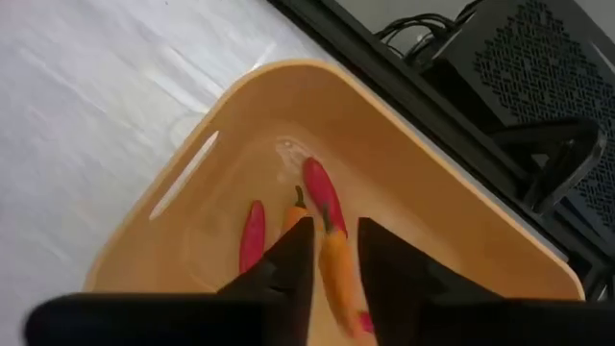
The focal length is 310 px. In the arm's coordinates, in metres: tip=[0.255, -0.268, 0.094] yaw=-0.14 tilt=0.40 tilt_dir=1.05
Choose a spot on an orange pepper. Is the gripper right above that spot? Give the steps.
Orange pepper: pixel (336, 274)
Going straight down, the gripper lands at: (303, 206)
Offset right in the picture: about 0.021 m
Offset up in the picture: about -0.043 m
Picture right, in the arm's axes = (cos(yaw), sin(yaw)) = (cos(-0.14), sin(-0.14)) = (0.990, -0.140)
Picture up, in the arm's axes = (-sin(yaw), cos(yaw)) = (0.140, 0.990)
Move = offset right * picture right + offset up * picture up = 0.021 * (0.990, -0.140) + (-0.043) * (0.140, 0.990) = (0.015, -0.046) m
Goal = tip + move = (0.255, -0.268) + (0.015, -0.046) = (0.270, -0.314) m
Length of the move = sqrt(0.015^2 + (-0.046)^2) = 0.048 m
Lined up (within 0.02 m)? 0.048 >= 0.02, so no
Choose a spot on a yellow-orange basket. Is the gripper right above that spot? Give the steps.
Yellow-orange basket: pixel (452, 231)
Going straight down, the gripper lands at: (303, 206)
Offset right in the picture: about 0.091 m
Offset up in the picture: about -0.014 m
Picture right, in the arm's axes = (cos(yaw), sin(yaw)) = (cos(-0.14), sin(-0.14)) = (0.990, -0.140)
Picture up, in the arm's axes = (-sin(yaw), cos(yaw)) = (0.140, 0.990)
Move = offset right * picture right + offset up * picture up = 0.091 * (0.990, -0.140) + (-0.014) * (0.140, 0.990) = (0.088, -0.027) m
Goal = tip + move = (0.255, -0.268) + (0.088, -0.027) = (0.343, -0.295) m
Length of the move = sqrt(0.088^2 + (-0.027)^2) = 0.092 m
Lined up (within 0.02 m)? 0.092 >= 0.02, so no
